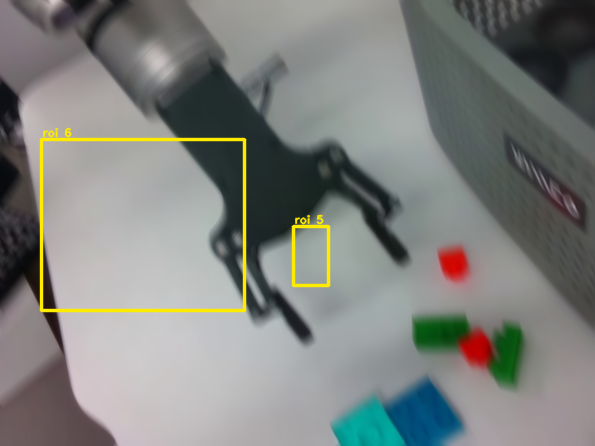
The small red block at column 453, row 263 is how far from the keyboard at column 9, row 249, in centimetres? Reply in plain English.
~63.8 centimeters
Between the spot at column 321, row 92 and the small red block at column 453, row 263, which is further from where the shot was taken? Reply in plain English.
the spot at column 321, row 92
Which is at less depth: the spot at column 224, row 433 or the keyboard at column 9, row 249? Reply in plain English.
The spot at column 224, row 433, it seems.
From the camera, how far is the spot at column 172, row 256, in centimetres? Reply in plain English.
Around 45.5 centimeters.
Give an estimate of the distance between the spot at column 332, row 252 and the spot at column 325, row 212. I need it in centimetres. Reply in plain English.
Roughly 3.5 centimeters in a straight line.
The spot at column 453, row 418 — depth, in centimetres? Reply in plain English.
It's 31.6 centimeters away.
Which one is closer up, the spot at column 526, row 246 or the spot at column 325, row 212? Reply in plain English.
the spot at column 526, row 246
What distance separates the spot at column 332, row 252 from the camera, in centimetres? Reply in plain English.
Depth: 40.8 centimeters.
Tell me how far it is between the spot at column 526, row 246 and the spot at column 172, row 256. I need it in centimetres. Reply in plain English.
Roughly 25.6 centimeters in a straight line.
